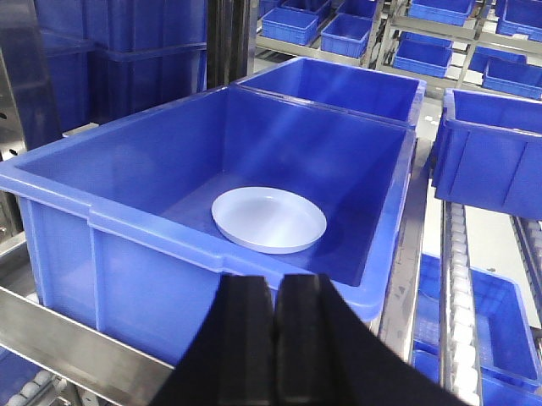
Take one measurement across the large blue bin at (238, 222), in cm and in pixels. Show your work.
True size ≈ 44.3 cm
Edges: (38, 291), (408, 164)
Apparent size = sqrt((408 - 38)^2 + (291 - 164)^2) = 391 px
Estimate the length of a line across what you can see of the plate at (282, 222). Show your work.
True size ≈ 17.8 cm
Edges: (211, 207), (323, 232)
Apparent size = sqrt((323 - 211)^2 + (232 - 207)^2) = 115 px
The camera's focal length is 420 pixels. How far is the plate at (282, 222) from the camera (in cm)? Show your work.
Depth = focal length * true size / apparent size = 420 * 17.8 / 115 = 65.0 cm
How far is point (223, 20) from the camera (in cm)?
92.3
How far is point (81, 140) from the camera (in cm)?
45.7
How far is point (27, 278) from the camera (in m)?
0.513
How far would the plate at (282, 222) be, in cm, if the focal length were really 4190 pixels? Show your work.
Depth = focal length * true size / apparent size = 4190 * 17.8 / 115 = 648.5 cm
